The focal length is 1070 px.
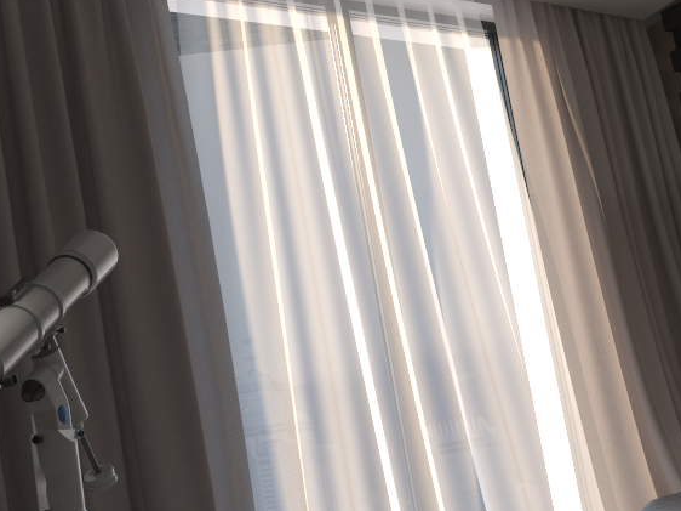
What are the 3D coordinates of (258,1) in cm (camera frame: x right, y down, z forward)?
(-27, -86, 371)

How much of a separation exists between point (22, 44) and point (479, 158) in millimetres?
1759

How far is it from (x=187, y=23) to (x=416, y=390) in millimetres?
1422

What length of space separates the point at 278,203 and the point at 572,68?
1648 millimetres

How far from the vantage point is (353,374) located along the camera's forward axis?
3.55m

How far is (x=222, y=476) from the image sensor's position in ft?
10.2

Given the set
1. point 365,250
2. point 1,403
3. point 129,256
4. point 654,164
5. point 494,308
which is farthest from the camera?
point 654,164

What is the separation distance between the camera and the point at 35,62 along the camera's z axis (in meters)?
3.22

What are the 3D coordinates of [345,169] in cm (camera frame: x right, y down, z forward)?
(2, -30, 375)

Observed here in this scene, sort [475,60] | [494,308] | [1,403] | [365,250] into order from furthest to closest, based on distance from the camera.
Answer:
[475,60] → [494,308] → [365,250] → [1,403]

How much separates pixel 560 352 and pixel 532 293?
0.27 metres

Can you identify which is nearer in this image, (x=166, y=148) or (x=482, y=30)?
(x=166, y=148)

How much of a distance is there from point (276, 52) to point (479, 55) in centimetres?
97

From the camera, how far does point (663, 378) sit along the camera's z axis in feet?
13.9

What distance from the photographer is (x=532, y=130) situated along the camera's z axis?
4.28 meters

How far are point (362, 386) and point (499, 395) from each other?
0.66m

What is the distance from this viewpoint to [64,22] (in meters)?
3.33

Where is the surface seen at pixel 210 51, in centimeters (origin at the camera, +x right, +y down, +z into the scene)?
(-42, -66, 357)

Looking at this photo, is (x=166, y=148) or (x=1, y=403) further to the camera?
(x=166, y=148)

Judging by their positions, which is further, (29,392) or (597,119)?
(597,119)

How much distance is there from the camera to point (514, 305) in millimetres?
4096

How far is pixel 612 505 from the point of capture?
4.05 m

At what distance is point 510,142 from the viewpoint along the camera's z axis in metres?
4.27
